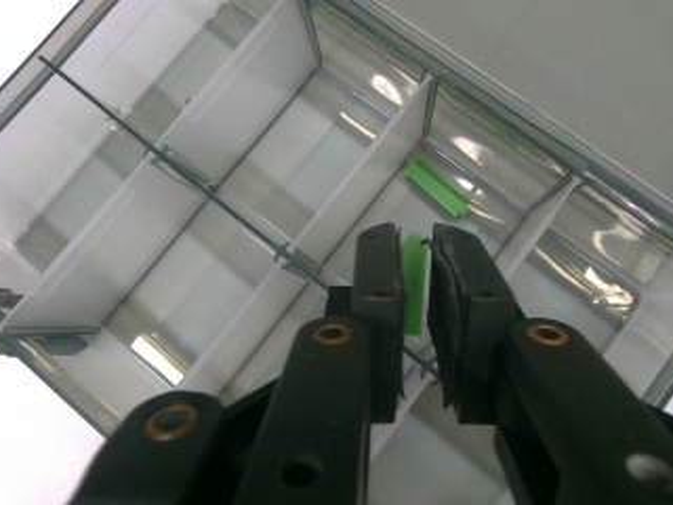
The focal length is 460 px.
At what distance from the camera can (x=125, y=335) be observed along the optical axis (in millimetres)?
166

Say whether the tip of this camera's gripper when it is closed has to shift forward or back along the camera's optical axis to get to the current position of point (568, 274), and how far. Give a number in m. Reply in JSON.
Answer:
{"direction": "forward", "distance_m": 0.038}

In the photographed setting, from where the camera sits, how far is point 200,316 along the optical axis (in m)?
0.16

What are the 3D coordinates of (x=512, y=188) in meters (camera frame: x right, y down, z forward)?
(0.062, -0.023, 0.155)

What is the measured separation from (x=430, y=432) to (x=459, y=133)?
0.339 feet

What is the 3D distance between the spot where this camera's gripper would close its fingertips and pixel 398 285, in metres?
0.03

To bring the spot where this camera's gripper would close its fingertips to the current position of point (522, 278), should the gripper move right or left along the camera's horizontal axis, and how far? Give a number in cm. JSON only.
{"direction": "right", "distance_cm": 4.4}

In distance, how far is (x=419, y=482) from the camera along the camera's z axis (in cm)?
14.7

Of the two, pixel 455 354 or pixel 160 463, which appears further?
pixel 455 354

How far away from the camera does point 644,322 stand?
0.14 metres

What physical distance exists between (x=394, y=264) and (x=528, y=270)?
85 millimetres

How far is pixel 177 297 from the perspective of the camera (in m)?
0.17

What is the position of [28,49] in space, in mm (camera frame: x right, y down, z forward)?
(-120, -79, 189)

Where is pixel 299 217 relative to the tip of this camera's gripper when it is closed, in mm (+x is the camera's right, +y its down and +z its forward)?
(-32, -19, 53)

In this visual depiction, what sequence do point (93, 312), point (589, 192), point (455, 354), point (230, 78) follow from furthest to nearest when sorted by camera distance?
point (93, 312), point (230, 78), point (589, 192), point (455, 354)

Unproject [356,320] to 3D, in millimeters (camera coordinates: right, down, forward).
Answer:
(3, 11, 75)

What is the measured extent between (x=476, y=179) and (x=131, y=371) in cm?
13.8

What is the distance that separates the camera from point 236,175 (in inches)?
6.65

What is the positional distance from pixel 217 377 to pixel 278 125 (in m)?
0.09

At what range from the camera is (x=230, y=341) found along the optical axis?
12.9cm

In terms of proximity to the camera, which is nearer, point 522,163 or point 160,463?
point 160,463

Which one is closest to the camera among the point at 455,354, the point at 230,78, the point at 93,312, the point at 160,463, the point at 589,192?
the point at 160,463

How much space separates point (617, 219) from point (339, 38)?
0.391 ft

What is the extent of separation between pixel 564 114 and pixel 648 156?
33mm

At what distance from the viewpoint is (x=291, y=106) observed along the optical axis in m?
0.17

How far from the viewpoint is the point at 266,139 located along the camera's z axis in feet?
0.56

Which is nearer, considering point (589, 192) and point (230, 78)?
point (589, 192)
